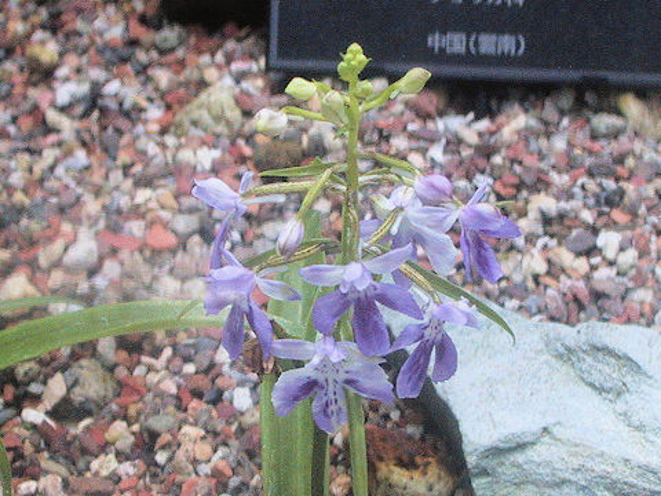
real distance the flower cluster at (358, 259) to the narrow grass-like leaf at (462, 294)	3.5 cm
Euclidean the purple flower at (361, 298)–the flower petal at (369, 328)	0.8 cm
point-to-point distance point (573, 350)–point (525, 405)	3.0 cm
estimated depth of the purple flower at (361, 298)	38.2 cm
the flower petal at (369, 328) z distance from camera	38.3 cm
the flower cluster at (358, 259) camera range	39.4 cm
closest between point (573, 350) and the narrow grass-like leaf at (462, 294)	the narrow grass-like leaf at (462, 294)
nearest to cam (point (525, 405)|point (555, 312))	point (525, 405)
